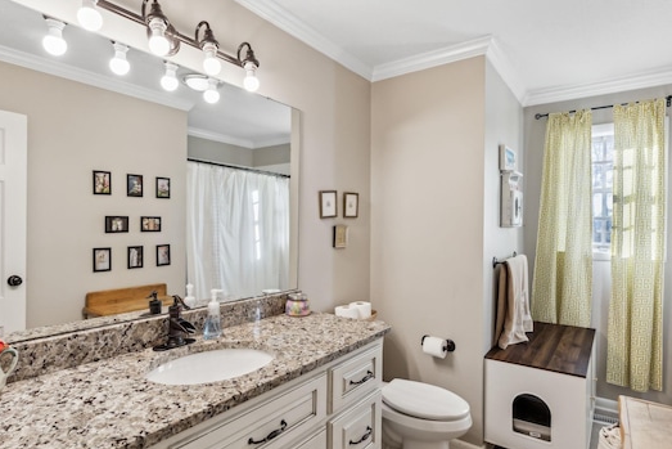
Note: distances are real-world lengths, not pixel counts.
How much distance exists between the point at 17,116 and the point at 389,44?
189 cm

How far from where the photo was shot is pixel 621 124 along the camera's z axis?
278 centimetres

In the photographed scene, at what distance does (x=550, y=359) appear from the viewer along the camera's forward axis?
225 centimetres

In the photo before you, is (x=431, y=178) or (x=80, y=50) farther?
(x=431, y=178)

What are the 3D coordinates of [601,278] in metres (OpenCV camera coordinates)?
(2.04, 0.41, 2.90)

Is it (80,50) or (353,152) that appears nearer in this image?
(80,50)

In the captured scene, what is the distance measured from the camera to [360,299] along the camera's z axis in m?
2.59

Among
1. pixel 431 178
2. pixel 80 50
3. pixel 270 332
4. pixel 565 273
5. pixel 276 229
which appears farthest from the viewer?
pixel 565 273

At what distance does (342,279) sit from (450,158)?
3.33 feet

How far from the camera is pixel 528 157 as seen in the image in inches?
126

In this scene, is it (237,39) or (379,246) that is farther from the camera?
(379,246)

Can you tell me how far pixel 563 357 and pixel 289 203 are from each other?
6.13ft

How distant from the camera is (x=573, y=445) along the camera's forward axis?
205 centimetres

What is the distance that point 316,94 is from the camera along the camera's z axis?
224 centimetres

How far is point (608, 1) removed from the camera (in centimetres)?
183

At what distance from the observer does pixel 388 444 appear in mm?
2105

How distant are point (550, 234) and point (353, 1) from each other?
2307mm

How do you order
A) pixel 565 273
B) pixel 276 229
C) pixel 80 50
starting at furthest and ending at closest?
1. pixel 565 273
2. pixel 276 229
3. pixel 80 50

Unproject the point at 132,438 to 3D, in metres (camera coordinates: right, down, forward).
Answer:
(-0.42, 0.44, 0.80)

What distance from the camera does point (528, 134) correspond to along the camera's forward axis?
3.20 metres

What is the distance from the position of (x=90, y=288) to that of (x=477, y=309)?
1.94 meters

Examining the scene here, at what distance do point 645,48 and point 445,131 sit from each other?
132 centimetres

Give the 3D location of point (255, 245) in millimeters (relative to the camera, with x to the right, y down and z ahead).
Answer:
(-404, 102, 1915)
